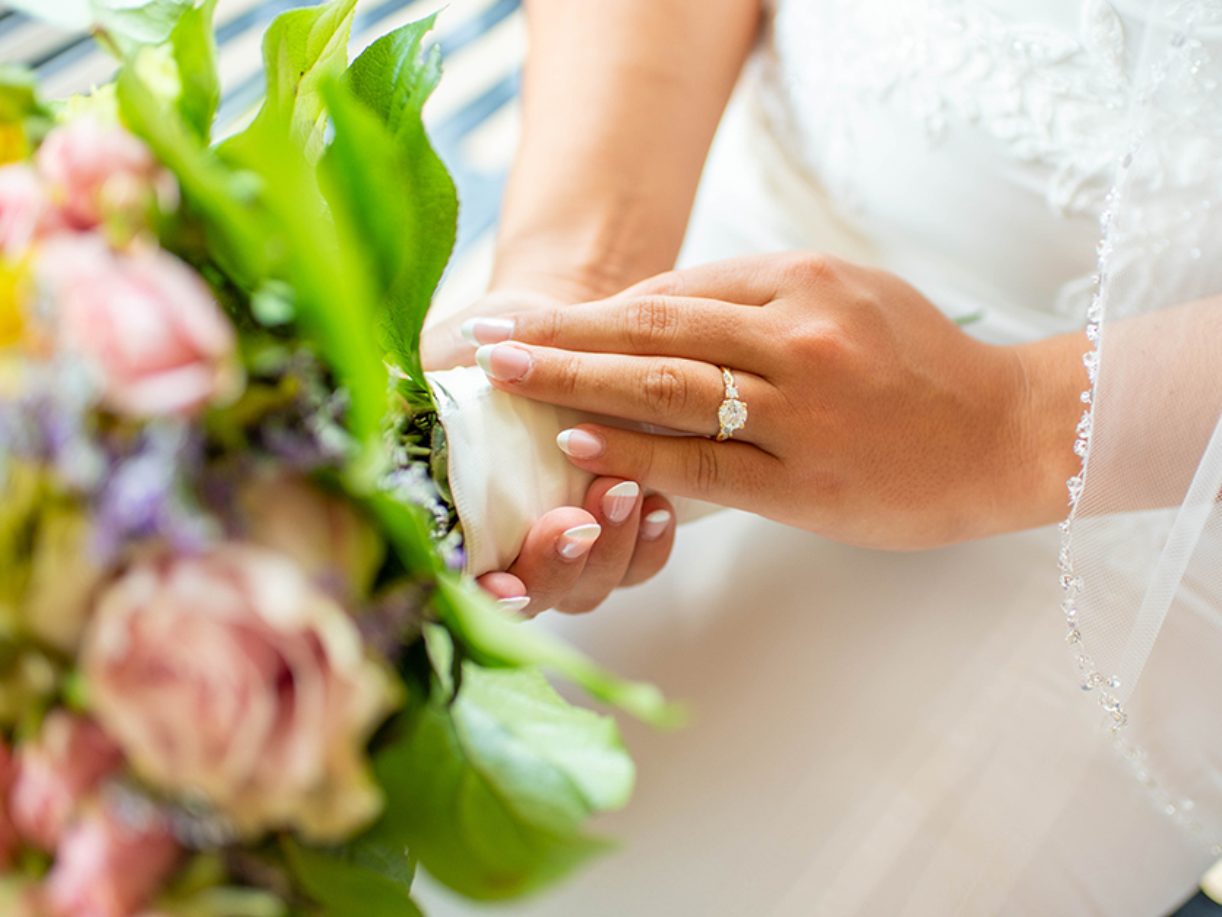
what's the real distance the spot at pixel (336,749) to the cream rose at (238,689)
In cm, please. 2.1
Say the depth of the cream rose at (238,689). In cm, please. 22.1
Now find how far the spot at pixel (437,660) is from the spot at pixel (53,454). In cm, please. 9.4
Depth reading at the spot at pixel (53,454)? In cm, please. 22.5
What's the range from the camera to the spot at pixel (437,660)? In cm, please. 28.1
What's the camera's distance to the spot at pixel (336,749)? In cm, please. 22.8
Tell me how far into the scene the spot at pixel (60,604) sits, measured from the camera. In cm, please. 22.5
